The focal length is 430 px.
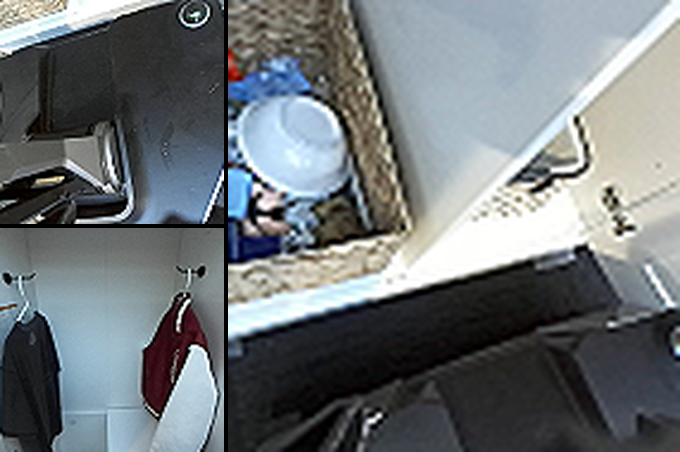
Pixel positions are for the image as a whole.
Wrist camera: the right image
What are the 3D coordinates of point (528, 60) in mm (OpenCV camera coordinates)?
(56, -127, 340)

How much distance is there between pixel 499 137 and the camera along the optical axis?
39.5 cm

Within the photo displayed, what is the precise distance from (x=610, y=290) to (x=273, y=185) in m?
0.69

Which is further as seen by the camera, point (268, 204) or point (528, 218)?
point (528, 218)

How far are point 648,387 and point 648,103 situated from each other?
42.6cm

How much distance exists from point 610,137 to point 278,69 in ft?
1.92

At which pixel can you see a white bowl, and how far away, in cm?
[297, 146], 61.9 cm

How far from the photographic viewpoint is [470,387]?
579mm

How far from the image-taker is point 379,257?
0.62 m

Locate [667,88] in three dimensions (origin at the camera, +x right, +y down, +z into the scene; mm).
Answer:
(316, -203, 675)

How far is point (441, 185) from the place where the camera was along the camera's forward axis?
52.5 cm

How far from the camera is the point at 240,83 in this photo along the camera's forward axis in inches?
26.88

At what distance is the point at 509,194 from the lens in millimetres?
828

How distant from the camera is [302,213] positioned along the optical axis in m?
0.64

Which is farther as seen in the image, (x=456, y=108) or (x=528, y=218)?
(x=528, y=218)

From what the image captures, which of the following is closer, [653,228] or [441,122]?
[441,122]

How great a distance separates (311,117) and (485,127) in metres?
0.34

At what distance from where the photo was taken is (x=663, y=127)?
69.9 centimetres
